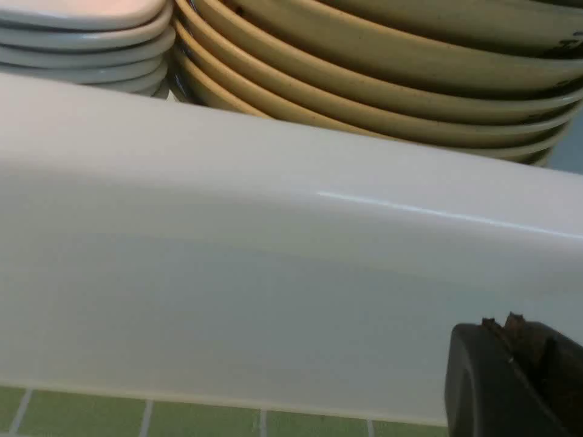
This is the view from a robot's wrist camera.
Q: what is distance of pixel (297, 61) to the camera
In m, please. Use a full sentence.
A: The distance between the lens and pixel (297, 61) is 0.212 m.
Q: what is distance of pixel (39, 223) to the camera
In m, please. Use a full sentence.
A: The distance between the lens and pixel (39, 223) is 0.138 m.
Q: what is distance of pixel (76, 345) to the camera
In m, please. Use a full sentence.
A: The distance between the lens and pixel (76, 345) is 0.187 m.
